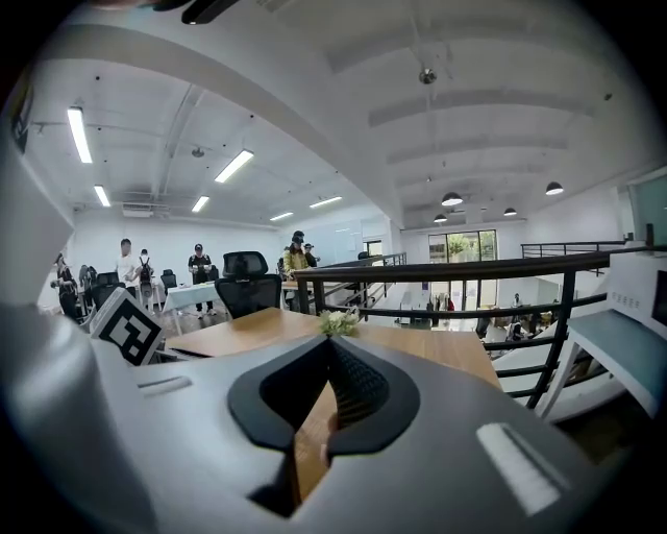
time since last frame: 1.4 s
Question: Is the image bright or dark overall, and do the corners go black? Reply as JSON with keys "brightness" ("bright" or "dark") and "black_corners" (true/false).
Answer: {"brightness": "bright", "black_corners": true}

Question: Depth estimate for the black railing at pixel (448, 274), please. In meters, please.
Answer: 0.60m

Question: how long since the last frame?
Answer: 1.4 s

Question: Please report the distance between the lens and the point at (452, 211). In meters, please.
Answer: 5.35m

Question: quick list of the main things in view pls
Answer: gripper, wooden table, plant, office chairs, railing, people, ceiling lights, fiducial marker

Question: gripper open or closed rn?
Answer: Looks partly open

Question: Identify the one closer to the camera: the point at (377, 219) or the point at (405, 212).
Answer: the point at (377, 219)

Question: Depth check: which is nearer the camera, the point at (280, 280) or the point at (380, 225)?
Answer: the point at (280, 280)

